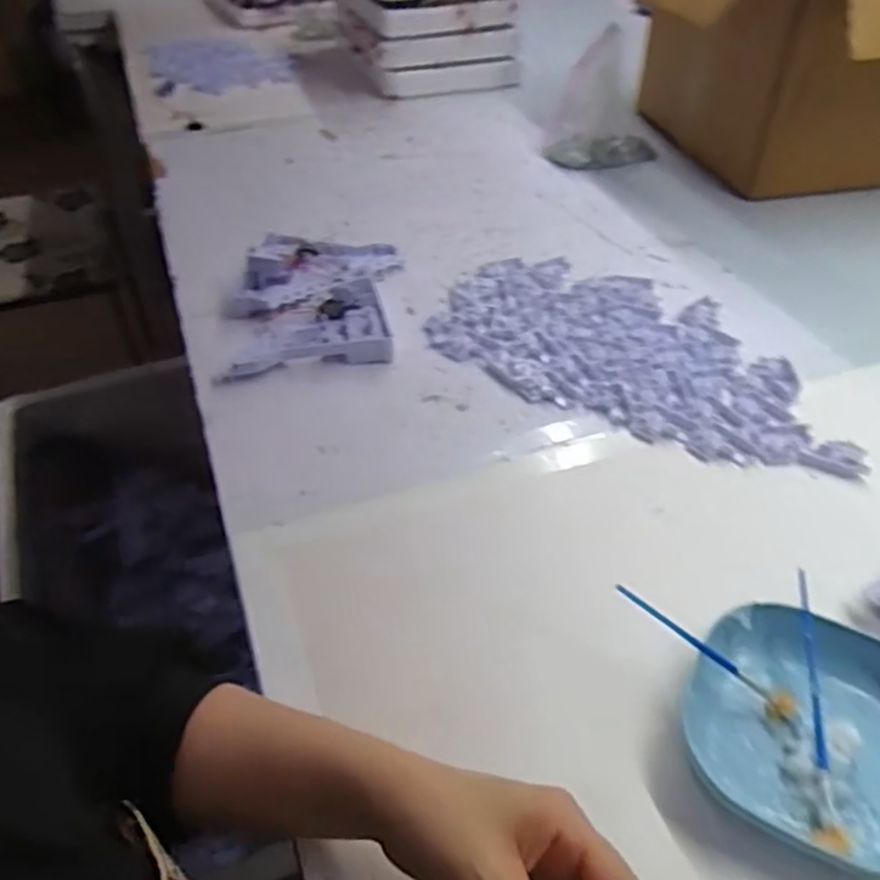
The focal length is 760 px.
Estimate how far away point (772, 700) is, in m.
0.45
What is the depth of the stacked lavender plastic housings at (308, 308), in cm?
77.8
